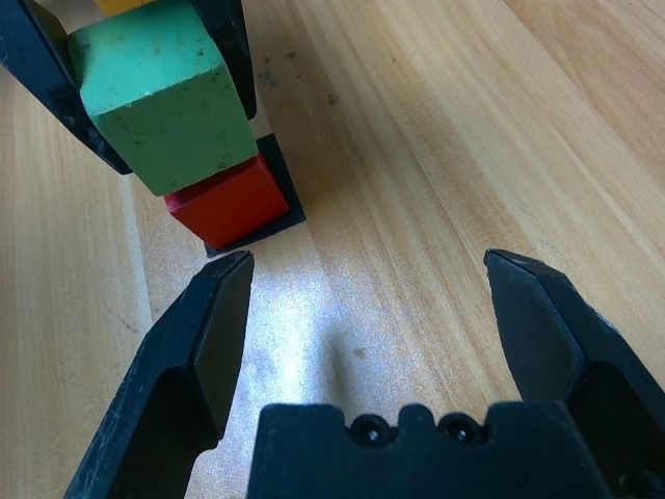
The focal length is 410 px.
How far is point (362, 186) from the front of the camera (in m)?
0.189

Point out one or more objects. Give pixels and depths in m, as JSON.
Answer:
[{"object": "red block", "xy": [229, 201], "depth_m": 0.165}]

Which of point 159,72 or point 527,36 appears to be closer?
point 159,72

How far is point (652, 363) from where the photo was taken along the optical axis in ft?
0.452

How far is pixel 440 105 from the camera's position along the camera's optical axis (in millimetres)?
198

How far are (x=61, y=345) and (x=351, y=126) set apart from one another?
0.563 feet

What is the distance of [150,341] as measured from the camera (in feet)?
0.278

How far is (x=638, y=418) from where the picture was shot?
0.068 m

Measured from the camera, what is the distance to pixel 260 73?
0.230 meters

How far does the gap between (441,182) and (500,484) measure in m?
0.145

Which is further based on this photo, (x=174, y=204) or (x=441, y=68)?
(x=441, y=68)

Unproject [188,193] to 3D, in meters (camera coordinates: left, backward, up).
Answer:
(0.052, -0.156, 0.021)

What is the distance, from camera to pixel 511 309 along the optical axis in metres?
0.106

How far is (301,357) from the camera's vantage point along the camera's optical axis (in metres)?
0.163

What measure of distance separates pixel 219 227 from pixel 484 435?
0.461ft

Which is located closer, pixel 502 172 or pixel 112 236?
pixel 502 172

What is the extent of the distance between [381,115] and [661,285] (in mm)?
135

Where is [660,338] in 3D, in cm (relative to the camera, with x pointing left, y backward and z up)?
(-11.6, -14.0, -3.1)
